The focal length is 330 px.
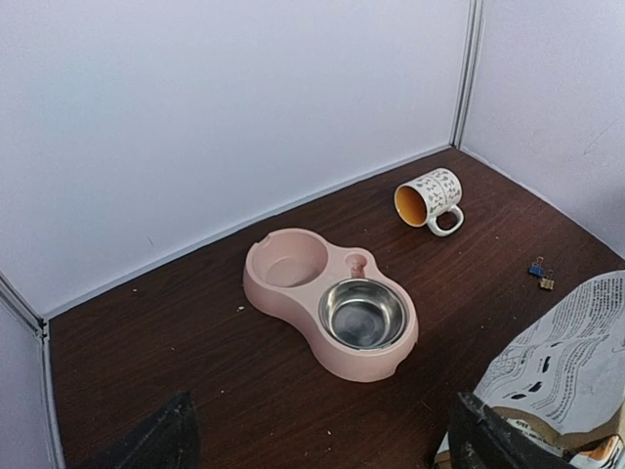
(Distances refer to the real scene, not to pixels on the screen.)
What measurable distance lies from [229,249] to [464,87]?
771 millimetres

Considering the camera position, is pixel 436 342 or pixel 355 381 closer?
pixel 355 381

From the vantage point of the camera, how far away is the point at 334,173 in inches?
29.19

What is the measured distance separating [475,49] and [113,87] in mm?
862

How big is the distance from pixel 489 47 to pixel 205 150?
76.7 cm

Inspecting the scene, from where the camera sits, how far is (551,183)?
0.713m

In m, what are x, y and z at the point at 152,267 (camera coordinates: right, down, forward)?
(-0.321, 0.043, 0.574)

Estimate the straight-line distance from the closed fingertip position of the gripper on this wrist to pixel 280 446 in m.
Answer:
0.327

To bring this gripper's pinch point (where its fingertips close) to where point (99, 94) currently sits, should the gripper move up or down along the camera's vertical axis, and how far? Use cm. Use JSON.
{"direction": "up", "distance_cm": 27.7}

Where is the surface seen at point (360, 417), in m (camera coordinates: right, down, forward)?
(0.051, 0.219, 0.376)

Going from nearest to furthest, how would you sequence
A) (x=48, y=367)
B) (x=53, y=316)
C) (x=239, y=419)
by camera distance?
(x=239, y=419), (x=48, y=367), (x=53, y=316)

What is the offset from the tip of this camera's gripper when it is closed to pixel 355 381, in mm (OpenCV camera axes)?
(46, 130, 321)

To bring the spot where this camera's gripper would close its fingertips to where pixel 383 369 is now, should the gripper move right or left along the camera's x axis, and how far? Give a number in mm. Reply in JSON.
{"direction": "right", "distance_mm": 80}

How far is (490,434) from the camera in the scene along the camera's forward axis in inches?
2.61

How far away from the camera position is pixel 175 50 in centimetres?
40.9

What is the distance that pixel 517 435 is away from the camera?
6.3cm

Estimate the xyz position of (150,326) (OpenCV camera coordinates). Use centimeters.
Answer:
(-27.7, 13.3, 47.8)

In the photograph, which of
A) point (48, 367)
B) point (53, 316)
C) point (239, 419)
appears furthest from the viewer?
point (53, 316)

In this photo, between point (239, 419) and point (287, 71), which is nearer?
point (239, 419)

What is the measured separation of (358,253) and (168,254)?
1.205 ft

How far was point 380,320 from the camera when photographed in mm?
465

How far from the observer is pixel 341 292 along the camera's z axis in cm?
47.4

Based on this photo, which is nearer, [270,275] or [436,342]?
[436,342]

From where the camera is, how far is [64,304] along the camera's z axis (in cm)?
50.4

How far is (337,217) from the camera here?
2.178ft

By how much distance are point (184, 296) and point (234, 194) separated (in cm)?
22.1

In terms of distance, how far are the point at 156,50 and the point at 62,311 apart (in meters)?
0.500
